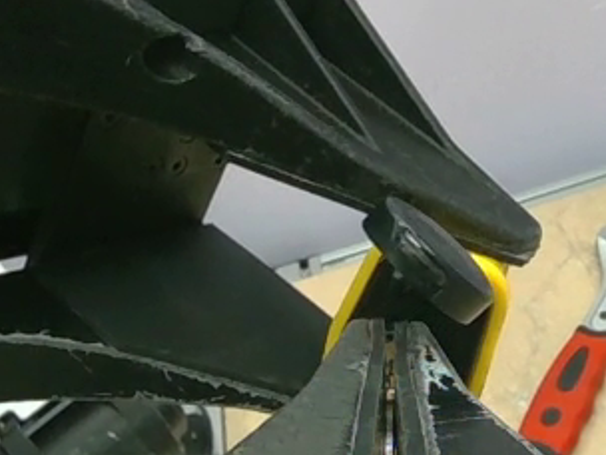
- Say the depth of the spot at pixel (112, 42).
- ~14.1 centimeters
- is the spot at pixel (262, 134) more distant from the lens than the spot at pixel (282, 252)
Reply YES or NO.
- NO
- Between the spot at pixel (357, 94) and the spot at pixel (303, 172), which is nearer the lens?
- The spot at pixel (303, 172)
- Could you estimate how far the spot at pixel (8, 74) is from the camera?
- ~13.7 centimeters
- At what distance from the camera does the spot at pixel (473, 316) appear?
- ~15.4 centimeters
